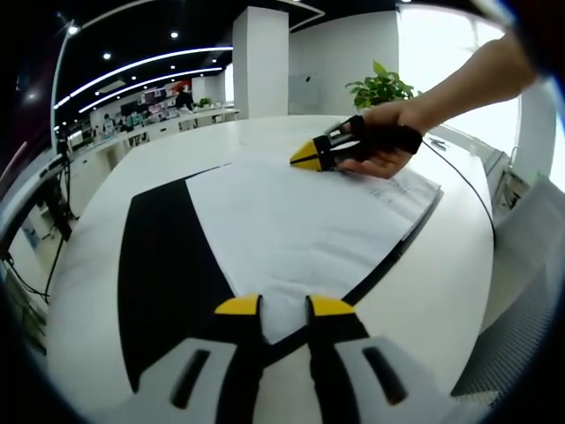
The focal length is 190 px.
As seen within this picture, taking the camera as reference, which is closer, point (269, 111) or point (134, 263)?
point (134, 263)

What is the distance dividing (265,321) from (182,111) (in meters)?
3.382

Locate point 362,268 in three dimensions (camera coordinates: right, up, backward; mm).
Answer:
(65, -47, -140)

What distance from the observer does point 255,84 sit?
2.292 m

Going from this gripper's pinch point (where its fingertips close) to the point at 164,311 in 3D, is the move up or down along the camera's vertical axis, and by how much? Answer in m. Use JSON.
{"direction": "down", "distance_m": 0.019}

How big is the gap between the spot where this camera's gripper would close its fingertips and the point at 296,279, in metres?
0.022

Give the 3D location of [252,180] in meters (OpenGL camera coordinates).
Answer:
(-0.047, 0.047, -0.275)

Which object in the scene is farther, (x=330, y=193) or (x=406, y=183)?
(x=406, y=183)

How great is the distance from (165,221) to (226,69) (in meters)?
7.127

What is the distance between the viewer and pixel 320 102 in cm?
283.6

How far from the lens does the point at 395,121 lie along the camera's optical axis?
204 mm

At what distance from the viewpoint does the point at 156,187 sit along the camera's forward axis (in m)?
0.278

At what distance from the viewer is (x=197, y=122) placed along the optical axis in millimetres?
3899

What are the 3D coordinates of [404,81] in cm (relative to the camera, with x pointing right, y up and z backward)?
(159.7, 172.3, -160.7)

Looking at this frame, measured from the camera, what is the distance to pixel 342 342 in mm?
61

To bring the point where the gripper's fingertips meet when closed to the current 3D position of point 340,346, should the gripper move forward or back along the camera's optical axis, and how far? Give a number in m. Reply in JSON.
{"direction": "back", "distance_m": 0.058}

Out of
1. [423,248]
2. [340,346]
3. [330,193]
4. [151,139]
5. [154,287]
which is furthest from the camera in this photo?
[151,139]

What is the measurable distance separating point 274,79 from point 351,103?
1.279 metres

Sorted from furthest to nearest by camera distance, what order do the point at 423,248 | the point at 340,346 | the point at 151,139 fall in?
the point at 151,139 → the point at 423,248 → the point at 340,346

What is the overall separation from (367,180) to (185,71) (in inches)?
285.43

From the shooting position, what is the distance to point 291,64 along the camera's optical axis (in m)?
2.928

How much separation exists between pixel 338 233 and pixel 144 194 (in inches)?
12.48

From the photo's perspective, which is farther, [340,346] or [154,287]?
[154,287]

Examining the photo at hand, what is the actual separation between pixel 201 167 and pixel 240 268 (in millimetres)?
272

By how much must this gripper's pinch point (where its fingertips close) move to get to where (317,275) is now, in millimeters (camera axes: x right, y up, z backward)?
(22, 9, -22)

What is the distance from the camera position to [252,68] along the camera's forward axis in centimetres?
212.6

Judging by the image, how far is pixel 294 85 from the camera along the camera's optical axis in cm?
309.4
